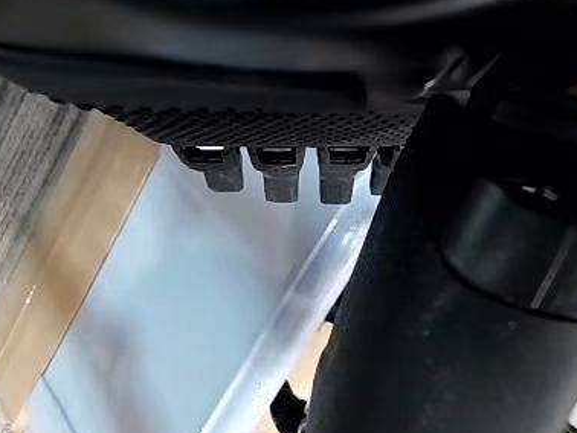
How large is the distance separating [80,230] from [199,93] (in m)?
0.585

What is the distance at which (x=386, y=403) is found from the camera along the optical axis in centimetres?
6.1

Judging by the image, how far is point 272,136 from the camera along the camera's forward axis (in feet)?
0.311

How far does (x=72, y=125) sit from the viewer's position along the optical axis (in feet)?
1.974

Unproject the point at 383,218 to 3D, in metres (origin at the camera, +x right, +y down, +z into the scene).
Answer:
(0.013, 0.000, 0.063)

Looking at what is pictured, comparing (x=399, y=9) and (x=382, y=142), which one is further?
(x=382, y=142)

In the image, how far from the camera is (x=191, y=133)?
9.5 cm

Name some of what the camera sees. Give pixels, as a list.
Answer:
- box (165, 333)

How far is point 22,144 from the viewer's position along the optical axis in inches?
23.01

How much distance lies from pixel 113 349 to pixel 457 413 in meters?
0.471

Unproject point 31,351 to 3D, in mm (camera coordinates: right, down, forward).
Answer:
(-316, 168, 595)

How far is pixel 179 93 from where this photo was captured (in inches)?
2.44

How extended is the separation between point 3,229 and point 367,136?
2.139 ft

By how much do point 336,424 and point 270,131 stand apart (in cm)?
5.4

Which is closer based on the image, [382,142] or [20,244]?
[382,142]

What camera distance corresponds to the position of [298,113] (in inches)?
2.63

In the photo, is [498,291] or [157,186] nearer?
[498,291]

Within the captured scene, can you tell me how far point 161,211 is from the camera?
1.595 feet
